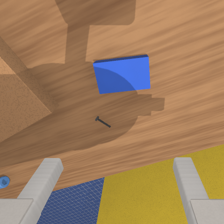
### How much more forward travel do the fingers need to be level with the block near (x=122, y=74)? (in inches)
The along-axis distance from the fingertips to the block near (x=122, y=74) works out to 3.4 inches.

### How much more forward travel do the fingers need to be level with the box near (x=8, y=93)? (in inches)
The along-axis distance from the fingertips to the box near (x=8, y=93) works out to 3.1 inches.

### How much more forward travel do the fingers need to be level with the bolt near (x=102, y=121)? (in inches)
The along-axis distance from the fingertips to the bolt near (x=102, y=121) works out to 3.9 inches.

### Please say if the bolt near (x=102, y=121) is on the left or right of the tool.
Relative to my fingers, the bolt near (x=102, y=121) is on my left.

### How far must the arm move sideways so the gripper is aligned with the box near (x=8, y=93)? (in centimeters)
With respect to the gripper tips, the lateral displacement of the box near (x=8, y=93) is 12.8 centimeters to the left.

